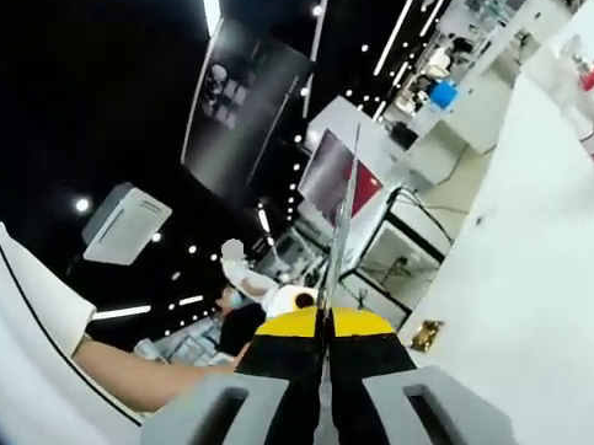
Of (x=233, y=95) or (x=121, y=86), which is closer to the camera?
(x=233, y=95)

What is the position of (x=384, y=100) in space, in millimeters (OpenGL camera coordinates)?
(1782, 2525, -4742)

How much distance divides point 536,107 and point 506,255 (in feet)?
1.626

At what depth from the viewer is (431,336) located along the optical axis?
361 millimetres

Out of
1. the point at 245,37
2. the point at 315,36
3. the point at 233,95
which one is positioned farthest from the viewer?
the point at 315,36

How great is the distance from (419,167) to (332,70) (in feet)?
7.589

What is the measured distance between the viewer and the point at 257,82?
24.62 inches

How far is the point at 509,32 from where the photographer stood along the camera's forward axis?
1394 mm

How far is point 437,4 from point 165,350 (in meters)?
9.569

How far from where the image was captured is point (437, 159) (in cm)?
323.0

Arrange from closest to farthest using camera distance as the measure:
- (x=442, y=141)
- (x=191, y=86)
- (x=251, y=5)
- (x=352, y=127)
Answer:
1. (x=251, y=5)
2. (x=191, y=86)
3. (x=442, y=141)
4. (x=352, y=127)

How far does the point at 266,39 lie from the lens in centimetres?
54.8

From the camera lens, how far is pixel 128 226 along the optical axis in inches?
90.43

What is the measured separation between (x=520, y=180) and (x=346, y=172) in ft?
1.483

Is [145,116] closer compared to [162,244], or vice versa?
[145,116]

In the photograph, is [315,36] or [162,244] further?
[162,244]

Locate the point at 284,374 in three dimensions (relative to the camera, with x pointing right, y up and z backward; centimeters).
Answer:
(-0.5, -4.6, -6.9)

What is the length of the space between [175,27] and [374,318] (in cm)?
239.0

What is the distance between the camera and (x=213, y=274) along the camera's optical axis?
5.658 meters

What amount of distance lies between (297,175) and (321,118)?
143.1 centimetres

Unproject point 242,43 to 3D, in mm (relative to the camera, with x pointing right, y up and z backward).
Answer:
(-164, 483, -582)

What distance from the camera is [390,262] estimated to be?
2.247 m

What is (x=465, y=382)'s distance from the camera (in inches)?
8.72
